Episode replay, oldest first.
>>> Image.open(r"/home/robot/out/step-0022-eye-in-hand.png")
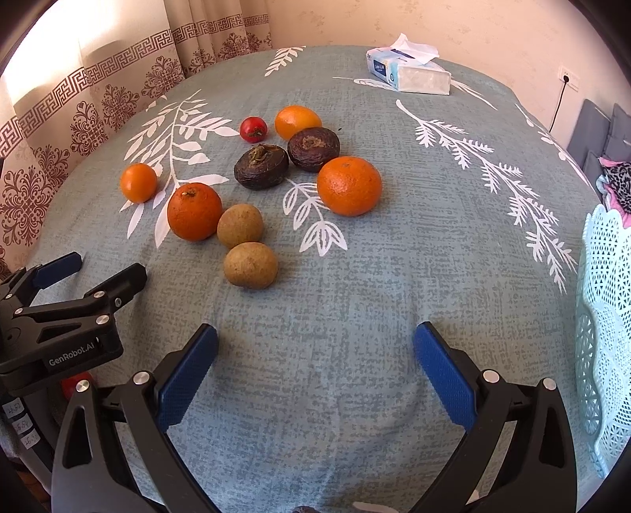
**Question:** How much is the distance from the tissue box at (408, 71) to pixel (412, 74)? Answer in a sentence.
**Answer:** A straight line from the tissue box at (408, 71) to pixel (412, 74) would be 0.007 meters long.

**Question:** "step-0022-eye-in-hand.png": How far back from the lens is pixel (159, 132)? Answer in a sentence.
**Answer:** Seen from the camera, pixel (159, 132) lies at a depth of 0.262 meters.

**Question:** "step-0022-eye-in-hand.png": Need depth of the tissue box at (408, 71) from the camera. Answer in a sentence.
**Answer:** Looking through the camera, the tissue box at (408, 71) is about 0.237 meters away.

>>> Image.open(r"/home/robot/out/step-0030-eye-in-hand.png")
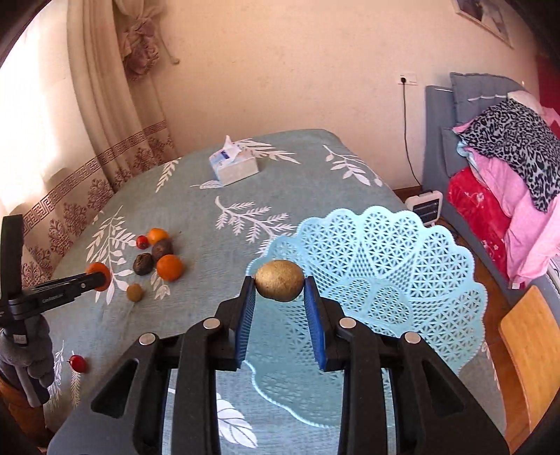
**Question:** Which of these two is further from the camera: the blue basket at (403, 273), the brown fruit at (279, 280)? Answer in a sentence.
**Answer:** Comparing how far the blue basket at (403, 273) and the brown fruit at (279, 280) are from the camera, the farther is the blue basket.

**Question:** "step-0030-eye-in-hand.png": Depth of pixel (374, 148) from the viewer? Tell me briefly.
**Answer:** Measured from the camera, pixel (374, 148) is 1.313 meters away.

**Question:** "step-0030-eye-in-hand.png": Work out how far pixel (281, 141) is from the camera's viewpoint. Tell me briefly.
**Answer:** Pixel (281, 141) has a depth from the camera of 0.599 meters.

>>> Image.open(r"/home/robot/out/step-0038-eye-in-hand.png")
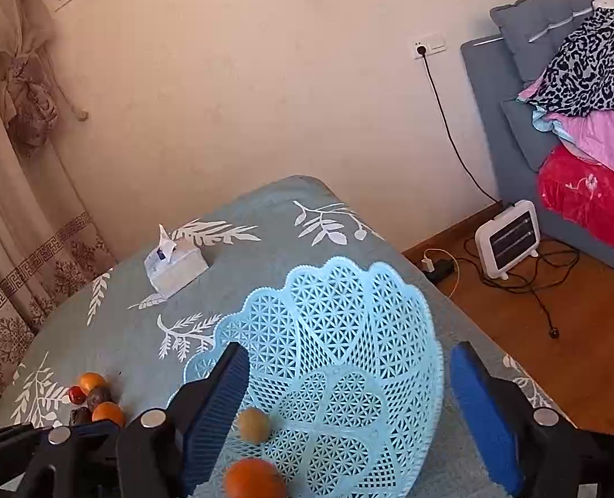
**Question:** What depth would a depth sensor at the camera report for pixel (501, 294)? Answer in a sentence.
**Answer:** The estimated depth of pixel (501, 294) from the camera is 1.206 meters.

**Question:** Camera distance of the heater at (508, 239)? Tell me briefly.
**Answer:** The heater at (508, 239) is at a depth of 1.231 meters.

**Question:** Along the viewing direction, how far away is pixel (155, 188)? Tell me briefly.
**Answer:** The distance between the lens and pixel (155, 188) is 1.311 meters.

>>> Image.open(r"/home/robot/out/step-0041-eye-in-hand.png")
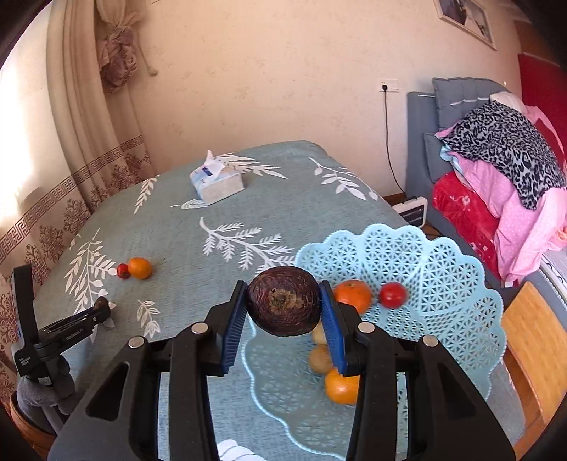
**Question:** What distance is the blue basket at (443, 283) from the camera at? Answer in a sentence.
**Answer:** In camera coordinates, the blue basket at (443, 283) has a depth of 0.169 meters.

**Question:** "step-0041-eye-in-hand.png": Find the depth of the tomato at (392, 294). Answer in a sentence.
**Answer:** Seen from the camera, the tomato at (392, 294) lies at a depth of 0.185 meters.

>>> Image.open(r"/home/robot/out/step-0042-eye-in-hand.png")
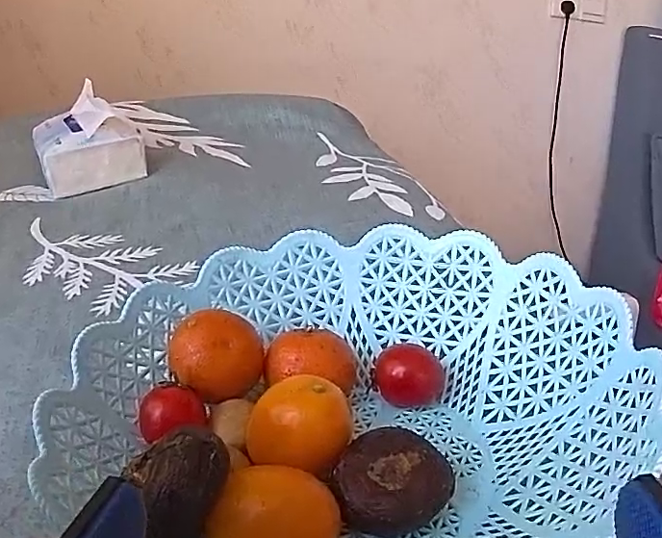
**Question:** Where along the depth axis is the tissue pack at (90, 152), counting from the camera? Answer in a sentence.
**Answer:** The range from the camera to the tissue pack at (90, 152) is 0.487 meters.

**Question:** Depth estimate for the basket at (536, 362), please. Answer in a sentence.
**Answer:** The z-distance from the camera to the basket at (536, 362) is 0.235 meters.

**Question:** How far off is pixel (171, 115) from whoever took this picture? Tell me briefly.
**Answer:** The range from the camera to pixel (171, 115) is 0.671 meters.

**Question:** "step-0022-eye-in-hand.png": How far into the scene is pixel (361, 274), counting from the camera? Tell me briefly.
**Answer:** In camera coordinates, pixel (361, 274) has a depth of 0.128 meters.

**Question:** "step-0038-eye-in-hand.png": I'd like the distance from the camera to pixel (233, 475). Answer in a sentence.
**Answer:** From where the picture was taken, pixel (233, 475) is about 0.178 meters away.

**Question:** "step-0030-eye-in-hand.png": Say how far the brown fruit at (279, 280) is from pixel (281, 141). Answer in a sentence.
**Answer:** distance from the brown fruit at (279, 280) to pixel (281, 141) is roughly 0.563 meters

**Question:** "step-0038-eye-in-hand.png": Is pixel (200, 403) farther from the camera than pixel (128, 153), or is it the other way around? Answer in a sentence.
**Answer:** Comparing pixel (200, 403) with pixel (128, 153), the object at greater depth is pixel (128, 153).

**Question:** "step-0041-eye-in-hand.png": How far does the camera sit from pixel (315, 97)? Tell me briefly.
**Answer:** Pixel (315, 97) appears at a camera distance of 1.108 meters.

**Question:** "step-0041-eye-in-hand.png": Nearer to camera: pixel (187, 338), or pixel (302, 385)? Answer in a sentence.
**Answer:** Of pixel (187, 338) and pixel (302, 385), nearest the camera position is pixel (187, 338).

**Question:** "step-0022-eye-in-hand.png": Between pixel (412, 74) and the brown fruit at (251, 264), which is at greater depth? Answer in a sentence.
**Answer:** Depth comparison of pixel (412, 74) and the brown fruit at (251, 264): the farther is pixel (412, 74).

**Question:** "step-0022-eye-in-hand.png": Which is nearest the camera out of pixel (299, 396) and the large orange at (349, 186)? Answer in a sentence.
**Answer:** Between pixel (299, 396) and the large orange at (349, 186), the one closer to the camera is pixel (299, 396).

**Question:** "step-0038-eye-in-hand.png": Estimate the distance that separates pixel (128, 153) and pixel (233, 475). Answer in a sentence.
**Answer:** The vector from pixel (128, 153) to pixel (233, 475) has a length of 1.352 meters.

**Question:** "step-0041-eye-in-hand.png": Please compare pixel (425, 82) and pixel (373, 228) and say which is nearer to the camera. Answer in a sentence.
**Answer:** Measured from the camera, the closer of pixel (425, 82) and pixel (373, 228) is pixel (373, 228).

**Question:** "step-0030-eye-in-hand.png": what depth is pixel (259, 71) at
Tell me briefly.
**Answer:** The image puts pixel (259, 71) at a depth of 0.985 meters.

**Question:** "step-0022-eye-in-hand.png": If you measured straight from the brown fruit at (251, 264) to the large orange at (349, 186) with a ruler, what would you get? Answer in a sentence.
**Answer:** The segment joining the brown fruit at (251, 264) and the large orange at (349, 186) has a length of 0.068 meters.

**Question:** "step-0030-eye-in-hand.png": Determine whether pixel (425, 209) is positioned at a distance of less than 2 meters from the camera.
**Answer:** yes

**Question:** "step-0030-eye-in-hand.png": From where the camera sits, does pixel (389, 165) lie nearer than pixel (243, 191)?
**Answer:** no

